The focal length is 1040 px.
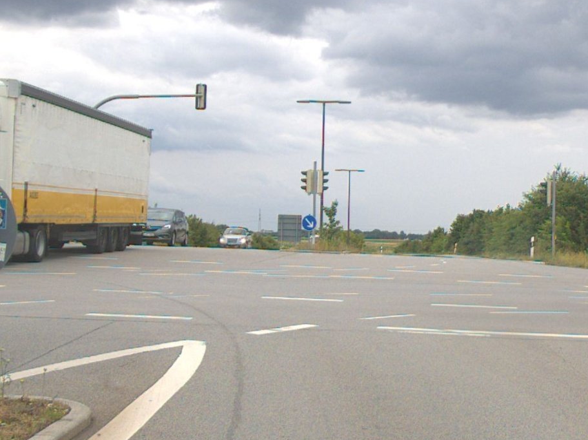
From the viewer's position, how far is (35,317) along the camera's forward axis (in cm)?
1404

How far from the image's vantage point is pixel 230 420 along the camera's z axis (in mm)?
7773

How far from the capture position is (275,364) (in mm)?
10358

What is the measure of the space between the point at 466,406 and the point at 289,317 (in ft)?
21.7

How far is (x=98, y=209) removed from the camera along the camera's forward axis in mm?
31186

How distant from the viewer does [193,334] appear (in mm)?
12645

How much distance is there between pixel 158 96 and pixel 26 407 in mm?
37805

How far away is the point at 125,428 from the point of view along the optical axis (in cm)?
745

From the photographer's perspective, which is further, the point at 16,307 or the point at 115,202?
the point at 115,202

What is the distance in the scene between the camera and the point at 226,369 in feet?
33.3

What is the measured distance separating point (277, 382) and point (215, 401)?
107 cm

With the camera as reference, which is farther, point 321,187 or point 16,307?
point 321,187

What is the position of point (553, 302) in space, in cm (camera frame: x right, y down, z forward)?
(472, 143, 1865)

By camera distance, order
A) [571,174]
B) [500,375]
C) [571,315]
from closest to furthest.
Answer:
[500,375], [571,315], [571,174]

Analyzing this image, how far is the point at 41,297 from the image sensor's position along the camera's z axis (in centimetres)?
1711

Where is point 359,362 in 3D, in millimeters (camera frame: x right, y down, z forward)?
(673, 1393, 10678)

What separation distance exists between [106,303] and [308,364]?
6491mm

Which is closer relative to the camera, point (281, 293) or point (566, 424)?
point (566, 424)

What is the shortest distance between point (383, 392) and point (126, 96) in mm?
37121

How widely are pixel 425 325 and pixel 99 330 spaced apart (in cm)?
444

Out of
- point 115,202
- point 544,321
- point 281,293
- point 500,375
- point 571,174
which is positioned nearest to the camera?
point 500,375

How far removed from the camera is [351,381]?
9547 millimetres

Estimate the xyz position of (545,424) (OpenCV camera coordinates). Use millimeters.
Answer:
(1906, 1489, 7790)
